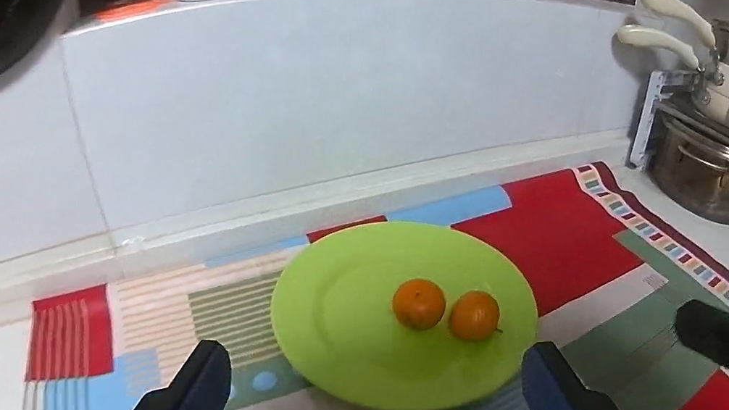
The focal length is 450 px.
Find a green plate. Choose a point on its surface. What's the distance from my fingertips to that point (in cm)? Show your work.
Where the fingertips would meet: pixel (375, 344), depth ≈ 13.1 cm
Green plate: pixel (338, 330), depth ≈ 35.1 cm
Forward = object depth − fingertip depth = 35.1 − 13.1 = 22.0 cm
Right of the fingertips ≈ -3.0 cm
Down from the fingertips ≈ 4.7 cm
Total distance = √(forward² + right² + down²) = √(22.0² + (-3.0)² + 4.7²) = 22.7 cm
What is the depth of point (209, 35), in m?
0.32
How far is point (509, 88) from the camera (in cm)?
47.8
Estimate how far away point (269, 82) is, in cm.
36.3
